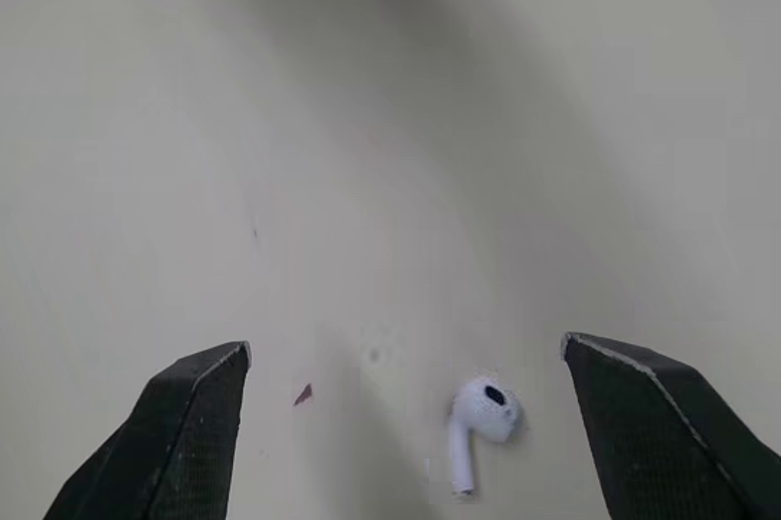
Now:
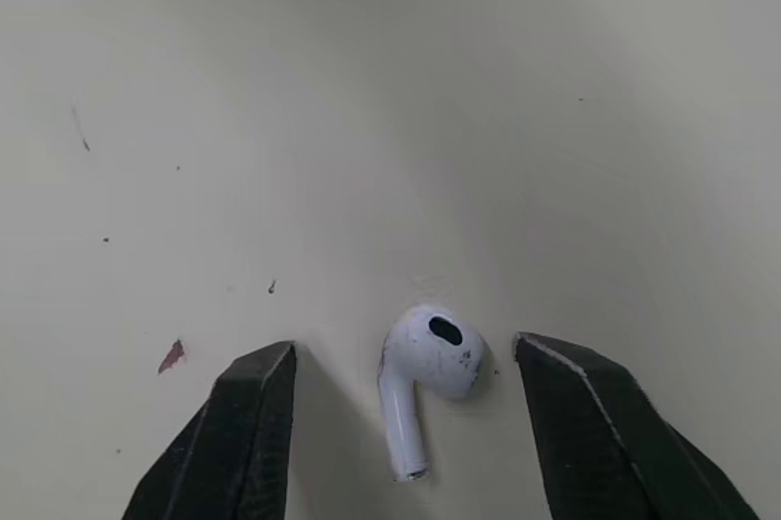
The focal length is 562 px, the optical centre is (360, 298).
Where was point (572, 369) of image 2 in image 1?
on the gripper
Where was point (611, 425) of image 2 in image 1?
on the gripper
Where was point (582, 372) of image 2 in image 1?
on the gripper
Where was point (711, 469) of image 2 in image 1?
on the gripper
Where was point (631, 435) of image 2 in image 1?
on the gripper
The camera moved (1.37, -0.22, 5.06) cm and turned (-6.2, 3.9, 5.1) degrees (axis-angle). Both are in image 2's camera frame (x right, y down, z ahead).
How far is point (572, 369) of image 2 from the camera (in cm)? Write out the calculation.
Match in image 1: it moves with the camera, so can't triangulate
Depth ≈ 8.0 cm
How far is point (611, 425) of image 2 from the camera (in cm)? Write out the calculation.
Match in image 1: it moves with the camera, so can't triangulate
Depth ≈ 6.8 cm
